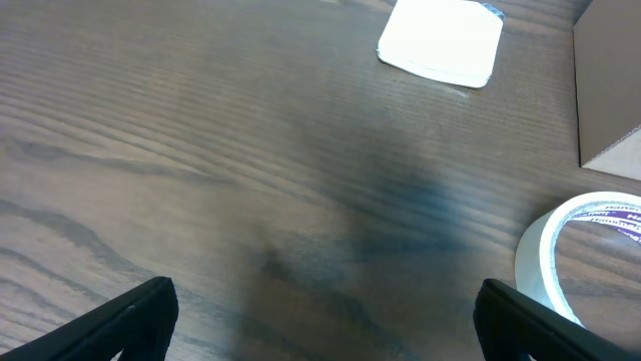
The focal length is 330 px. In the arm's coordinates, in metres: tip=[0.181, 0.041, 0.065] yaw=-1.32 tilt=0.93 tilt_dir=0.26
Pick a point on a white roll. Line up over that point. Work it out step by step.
White roll: pixel (580, 250)
Spot straight below the gripper: (322, 318)
Offset right in the image: about 0.142 m
Offset up in the image: about 0.035 m
Image right, in the arm's axes = (cos(yaw), sin(yaw)) = (cos(-1.32), sin(-1.32)) = (0.248, -0.969)
Image up, in the arm's axes = (-sin(yaw), cos(yaw)) = (0.969, 0.248)
Move = offset right * image right + offset up * image up = 0.142 * (0.248, -0.969) + 0.035 * (0.969, 0.248) = (0.069, -0.129) m
Goal = tip + move = (0.181, 0.041) + (0.069, -0.129) = (0.250, -0.088) m
Length of the move = sqrt(0.069^2 + (-0.129)^2) = 0.146 m
Lined up before moving (within 0.02 m)? 0.146 >= 0.02, so no
